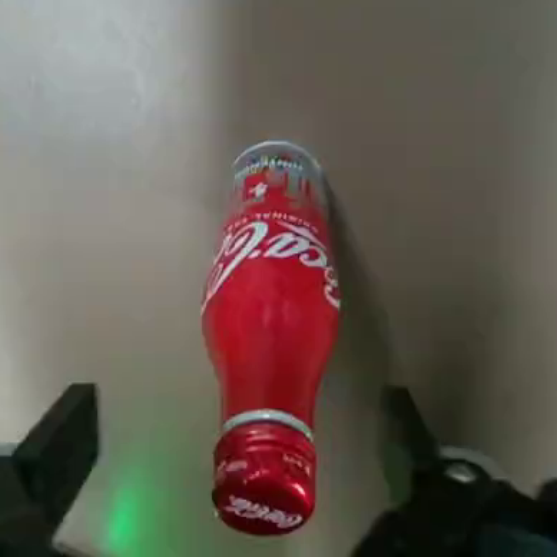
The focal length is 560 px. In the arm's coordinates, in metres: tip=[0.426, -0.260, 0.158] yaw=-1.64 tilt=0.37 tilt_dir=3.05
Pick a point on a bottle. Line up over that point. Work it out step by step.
Bottle: at (269, 315)
Where the gripper would land: (247, 341)
Error right in the image: about 0.007 m
Error up in the image: about 0.002 m
Image right, in the arm's axes = (cos(yaw), sin(yaw)) = (cos(-1.64), sin(-1.64)) = (-0.069, -0.998)
Image up, in the arm's axes = (-sin(yaw), cos(yaw)) = (0.998, -0.069)
Move = error right * image right + error up * image up = 0.007 * (-0.069, -0.998) + 0.002 * (0.998, -0.069) = (0.002, -0.007) m
New position = tip + move = (0.426, -0.260) + (0.002, -0.007) = (0.428, -0.267) m
Length of the move = sqrt(0.002^2 + (-0.007)^2) = 0.007 m
Lined up to begin with (within 0.02 m)? 0.007 < 0.02, so yes
